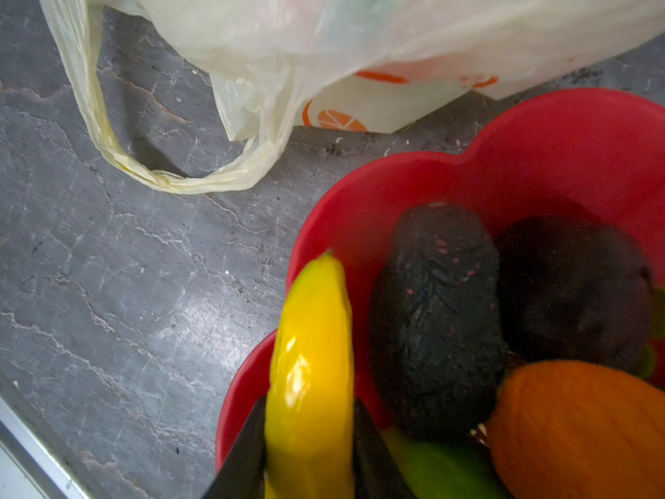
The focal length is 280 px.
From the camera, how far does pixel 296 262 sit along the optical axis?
0.347ft

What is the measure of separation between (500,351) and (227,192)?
0.150 meters

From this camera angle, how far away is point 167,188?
0.160 m

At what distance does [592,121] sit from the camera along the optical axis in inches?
4.44

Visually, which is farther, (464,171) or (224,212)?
(224,212)

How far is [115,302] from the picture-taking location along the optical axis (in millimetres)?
160

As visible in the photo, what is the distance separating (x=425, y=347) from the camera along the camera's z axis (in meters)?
0.098

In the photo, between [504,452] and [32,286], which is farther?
[32,286]

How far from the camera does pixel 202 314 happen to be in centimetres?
15.8

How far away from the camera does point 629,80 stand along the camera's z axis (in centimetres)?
16.2

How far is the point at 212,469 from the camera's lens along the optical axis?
15.2cm

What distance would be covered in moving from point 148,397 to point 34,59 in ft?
0.729

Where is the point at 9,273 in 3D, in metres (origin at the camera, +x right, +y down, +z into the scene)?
(-0.206, 0.014, 0.163)

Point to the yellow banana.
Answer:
(309,337)

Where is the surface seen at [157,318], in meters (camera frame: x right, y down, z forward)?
(-0.104, 0.038, 0.158)

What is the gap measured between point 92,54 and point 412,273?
21.4 centimetres

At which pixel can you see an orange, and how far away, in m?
[604, 427], 0.080 m

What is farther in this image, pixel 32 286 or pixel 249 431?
pixel 32 286

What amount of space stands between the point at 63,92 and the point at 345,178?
20.5cm

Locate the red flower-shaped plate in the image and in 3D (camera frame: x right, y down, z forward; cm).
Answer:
(577, 142), at (9.6, -4.0, 11.8)
